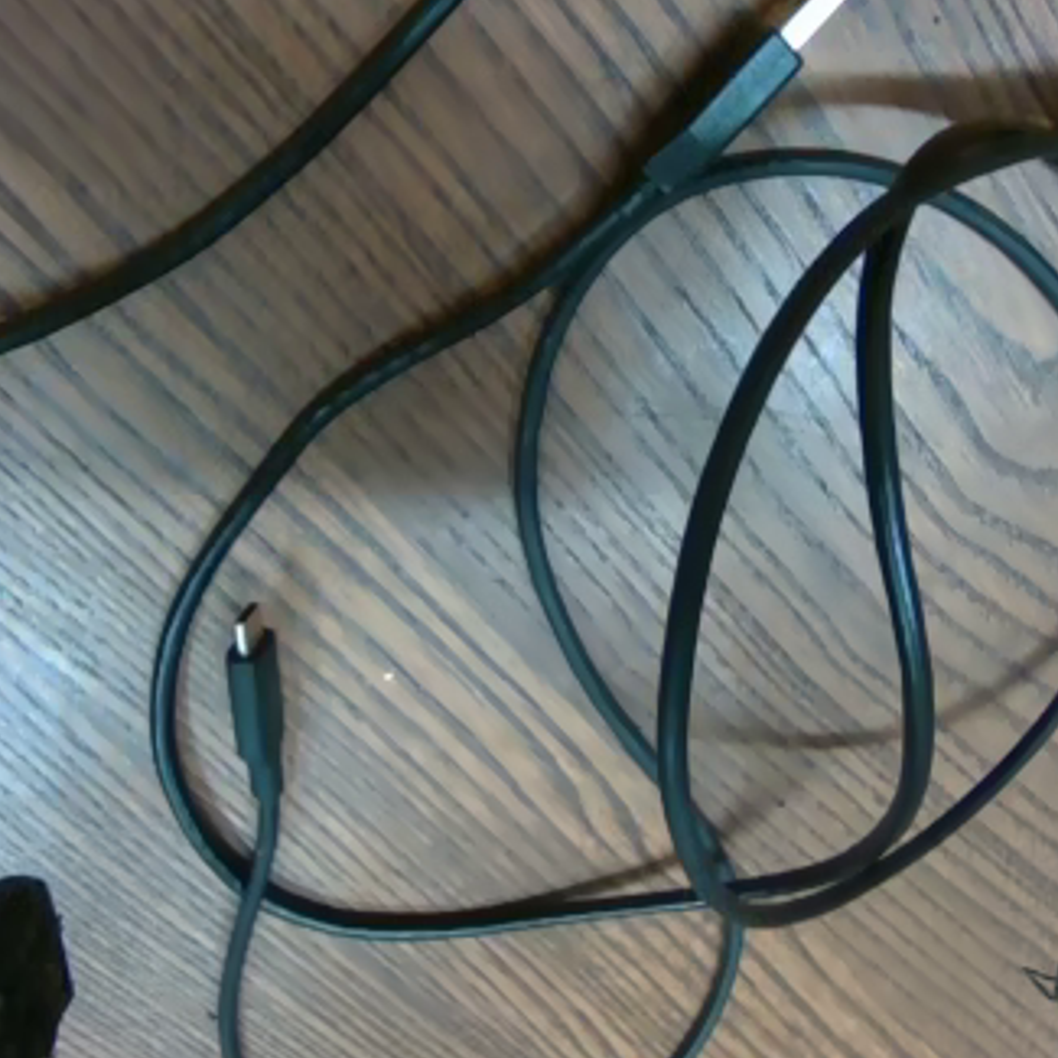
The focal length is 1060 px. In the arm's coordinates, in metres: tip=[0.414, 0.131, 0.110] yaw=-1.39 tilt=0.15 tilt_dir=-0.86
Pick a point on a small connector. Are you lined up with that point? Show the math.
Small connector: pixel (249, 655)
Where the gripper would land: (502, 516)
Error right in the picture ≈ -0.048 m
Error up in the picture ≈ -0.025 m
Picture right, in the arm's axes = (cos(yaw), sin(yaw)) = (cos(-1.39), sin(-1.39)) = (0.180, -0.984)
Picture up, in the arm's axes = (-sin(yaw), cos(yaw)) = (0.984, 0.180)
Move = error right * picture right + error up * picture up = -0.048 * (0.180, -0.984) + (-0.025) * (0.984, 0.180) = (-0.033, 0.043) m
Target = tip + move = (0.414, 0.131) + (-0.033, 0.043) = (0.381, 0.174) m
Length of the move = sqrt((-0.033)^2 + 0.043^2) = 0.054 m
Lined up (within 0.02 m)? 0.054 >= 0.02, so no
